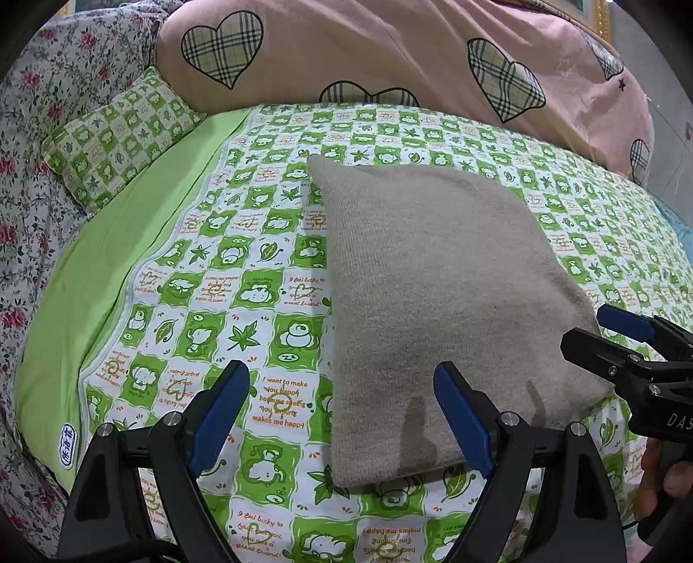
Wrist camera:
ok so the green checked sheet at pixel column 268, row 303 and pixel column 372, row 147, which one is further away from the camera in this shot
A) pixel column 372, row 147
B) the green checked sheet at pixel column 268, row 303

A)

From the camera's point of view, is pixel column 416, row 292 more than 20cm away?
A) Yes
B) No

B)

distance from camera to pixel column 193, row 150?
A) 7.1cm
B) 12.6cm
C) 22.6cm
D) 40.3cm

D)

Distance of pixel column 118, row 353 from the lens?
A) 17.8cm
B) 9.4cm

A)

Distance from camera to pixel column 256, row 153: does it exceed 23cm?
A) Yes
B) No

A)

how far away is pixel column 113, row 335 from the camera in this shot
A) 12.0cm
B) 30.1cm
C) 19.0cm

C)

